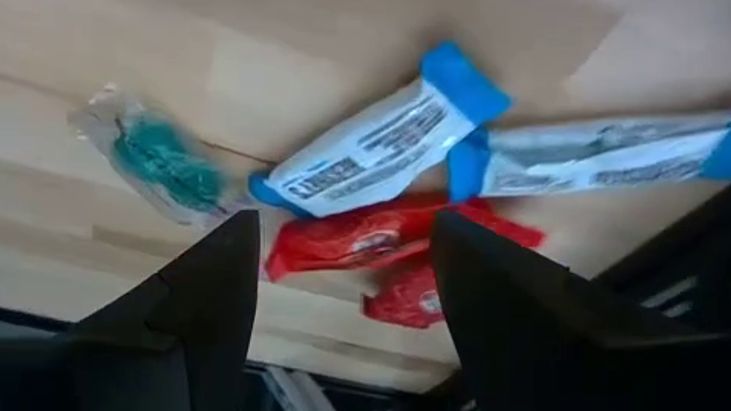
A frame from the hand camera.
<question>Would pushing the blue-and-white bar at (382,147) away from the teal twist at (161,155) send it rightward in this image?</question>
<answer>yes</answer>
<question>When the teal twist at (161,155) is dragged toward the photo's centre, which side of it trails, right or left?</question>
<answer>left</answer>
